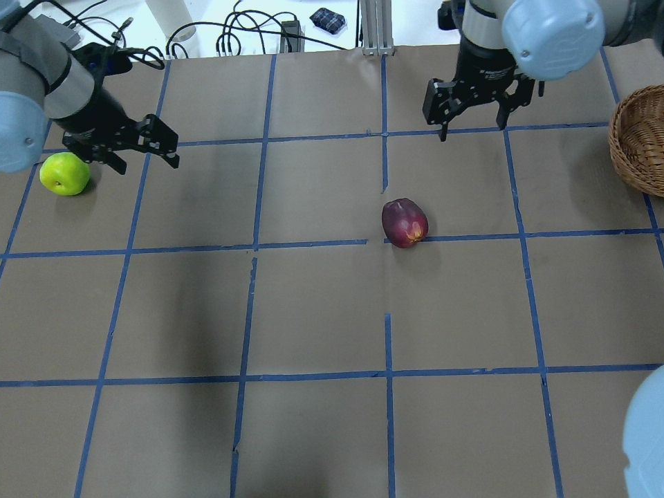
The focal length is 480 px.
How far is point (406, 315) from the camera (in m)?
0.825
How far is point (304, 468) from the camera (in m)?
0.736
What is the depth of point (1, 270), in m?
0.905
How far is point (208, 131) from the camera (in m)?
1.007
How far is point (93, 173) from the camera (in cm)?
97.9
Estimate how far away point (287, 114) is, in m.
1.020
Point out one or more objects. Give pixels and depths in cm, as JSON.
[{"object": "aluminium frame post", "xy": [376, 29], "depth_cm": 100.0}]
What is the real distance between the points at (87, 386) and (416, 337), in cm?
55.4
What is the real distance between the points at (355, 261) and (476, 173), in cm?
29.2
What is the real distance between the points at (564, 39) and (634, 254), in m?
0.561
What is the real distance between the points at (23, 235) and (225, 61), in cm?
54.7
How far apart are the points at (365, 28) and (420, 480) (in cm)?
85.2
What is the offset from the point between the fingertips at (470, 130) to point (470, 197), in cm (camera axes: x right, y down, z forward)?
3.7, 8.1, 18.6
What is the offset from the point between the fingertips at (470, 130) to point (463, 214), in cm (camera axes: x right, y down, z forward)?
2.1, 11.5, 17.3
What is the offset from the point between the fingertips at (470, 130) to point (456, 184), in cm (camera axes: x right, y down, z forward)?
1.2, 5.4, 20.3
